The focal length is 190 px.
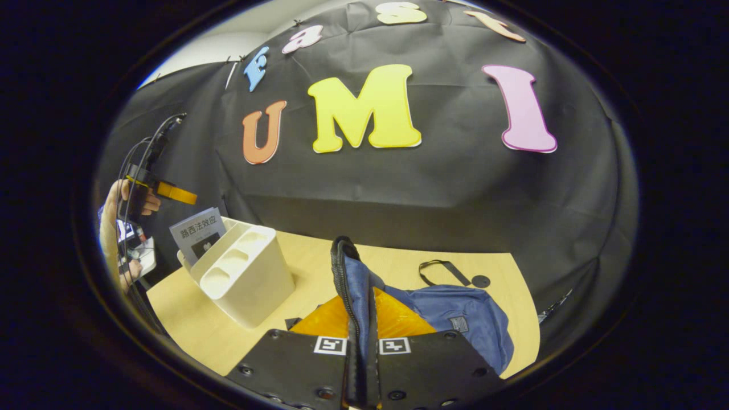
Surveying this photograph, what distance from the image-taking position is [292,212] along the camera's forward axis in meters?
0.675

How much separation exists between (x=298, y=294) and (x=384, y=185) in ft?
1.330

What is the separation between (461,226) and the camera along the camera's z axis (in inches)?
18.16

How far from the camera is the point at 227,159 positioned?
740 millimetres

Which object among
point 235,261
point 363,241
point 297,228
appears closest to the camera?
point 235,261

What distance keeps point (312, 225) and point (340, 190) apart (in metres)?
0.208

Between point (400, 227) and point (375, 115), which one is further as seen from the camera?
point (400, 227)

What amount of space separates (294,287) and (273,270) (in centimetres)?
10.3

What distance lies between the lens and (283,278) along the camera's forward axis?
369 millimetres

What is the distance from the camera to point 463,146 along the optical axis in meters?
0.375

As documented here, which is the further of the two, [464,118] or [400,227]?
[400,227]

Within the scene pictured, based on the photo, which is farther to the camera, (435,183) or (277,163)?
(277,163)

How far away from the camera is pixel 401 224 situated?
523 millimetres

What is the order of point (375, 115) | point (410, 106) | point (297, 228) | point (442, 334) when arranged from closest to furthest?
point (442, 334) < point (410, 106) < point (375, 115) < point (297, 228)

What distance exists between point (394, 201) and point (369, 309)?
1.362ft

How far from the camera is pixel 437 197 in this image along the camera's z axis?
1.473 ft

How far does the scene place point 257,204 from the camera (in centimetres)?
75.1

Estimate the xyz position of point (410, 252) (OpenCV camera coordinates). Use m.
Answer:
(0.141, 0.153, 0.547)

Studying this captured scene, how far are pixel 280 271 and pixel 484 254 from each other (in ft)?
1.946

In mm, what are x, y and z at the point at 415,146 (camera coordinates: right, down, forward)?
(128, -186, 433)

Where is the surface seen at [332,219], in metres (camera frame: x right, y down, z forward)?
(-0.113, 0.037, 0.612)

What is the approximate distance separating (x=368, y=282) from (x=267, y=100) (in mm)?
859

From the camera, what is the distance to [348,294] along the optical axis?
11.6 cm
